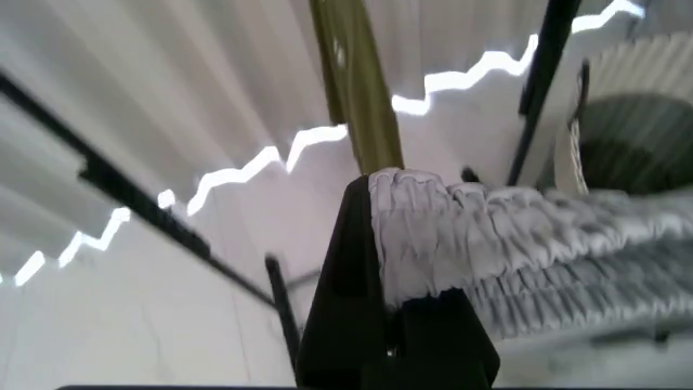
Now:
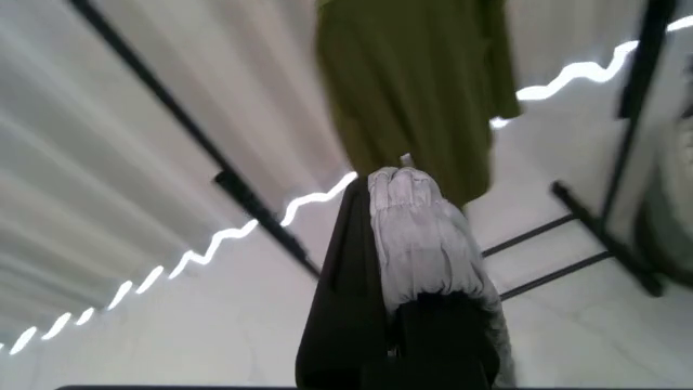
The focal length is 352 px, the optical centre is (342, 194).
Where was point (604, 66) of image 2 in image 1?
[515, 59]
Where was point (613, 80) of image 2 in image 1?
[521, 73]
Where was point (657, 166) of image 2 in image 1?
[551, 162]
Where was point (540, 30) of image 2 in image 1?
[461, 17]
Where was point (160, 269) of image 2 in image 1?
[40, 255]
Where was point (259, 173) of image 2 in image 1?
[163, 149]
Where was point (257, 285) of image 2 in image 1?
[162, 272]
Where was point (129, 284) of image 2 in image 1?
[0, 274]
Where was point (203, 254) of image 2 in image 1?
[98, 237]
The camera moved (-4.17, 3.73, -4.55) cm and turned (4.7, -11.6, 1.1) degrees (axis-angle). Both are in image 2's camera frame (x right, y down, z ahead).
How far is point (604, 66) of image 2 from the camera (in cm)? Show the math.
Match in image 1: (515, 59)
Lens distortion: small
Corrected for the turn = (515, 59) rotated by (-4.7, 11.6, -1.1) degrees = (605, 72)
Disparity in y = 72 - 66 = 6 px, too small to triangulate
Depth by eye: about 131.0 cm
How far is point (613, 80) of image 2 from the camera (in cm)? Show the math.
Match in image 1: (521, 73)
Lens distortion: small
Corrected for the turn = (521, 73) rotated by (-4.7, 11.6, -1.1) degrees = (613, 86)
Disparity in y = 86 - 80 = 6 px, too small to triangulate
Depth by eye: about 128.6 cm
